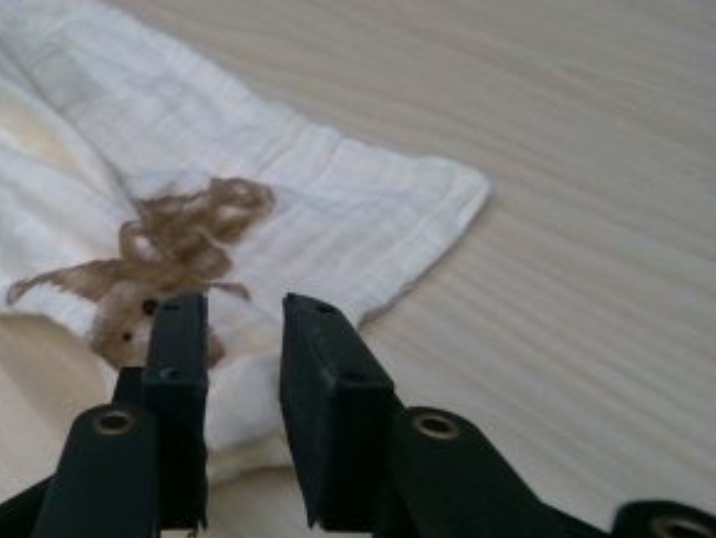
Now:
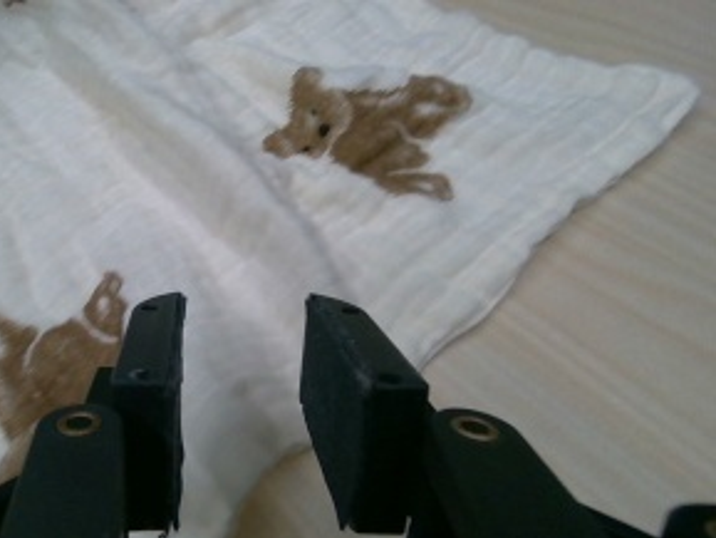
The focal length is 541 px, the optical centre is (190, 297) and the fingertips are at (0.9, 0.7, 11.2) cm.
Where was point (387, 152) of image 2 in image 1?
[190, 260]
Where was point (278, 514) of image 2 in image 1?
out of view
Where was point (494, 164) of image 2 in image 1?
[295, 271]
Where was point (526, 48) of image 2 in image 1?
[338, 139]
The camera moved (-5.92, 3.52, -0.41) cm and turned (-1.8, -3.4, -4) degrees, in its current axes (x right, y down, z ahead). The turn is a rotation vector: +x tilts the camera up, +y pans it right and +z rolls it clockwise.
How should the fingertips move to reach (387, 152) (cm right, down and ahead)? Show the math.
In image 1: (190, 260)
Lens distortion: small
With the camera's turn undone = (190, 260) rotated by (1.8, 3.4, 4) degrees = (225, 244)
Disparity in x = 225 − 387 = -162 px
Pixels from centre = 225 − 190 = 35 px
Depth = (focal length × move right − pixels from centre × move ahead) ÷ disparity = (541 × (-5.92) − 35 × (-0.41)) ÷ (-162) = (-3202.72 − (-14.35)) ÷ (-162) = -3188.37 ÷ (-162) = 19.7 cm
Right of the camera = (x − centre x) × depth ÷ focal length = (387 − 190) × 19.7 ÷ 541 = 7.2 cm
Down from the camera = (y − centre y) × depth ÷ focal length = (152 − 297) × 19.7 ÷ 541 = -5.3 cm
From the fingertips = (right, down, depth) − fingertips = (7.2, -5.3, 19.7) − (0.9, 0.7, 11.2) = (6.3, -6.0, 8.5) cm
Between the fingers? no
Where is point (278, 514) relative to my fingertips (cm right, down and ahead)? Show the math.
In image 1: out of view, so can't triangulate
Depth by eye ≈ 13.5 cm
Right of the camera = (x − centre x) × depth ÷ focal length = (278 − 190) × 13.5 ÷ 541 = 2.2 cm
Down from the camera = (y − centre y) × depth ÷ focal length = (514 − 297) × 13.5 ÷ 541 = 5.4 cm
From the fingertips = (right, down, depth) − fingertips = (2.2, 5.4, 13.5) − (0.9, 0.7, 11.2) = (1.3, 4.7, 2.3) cm
Between the fingers? no
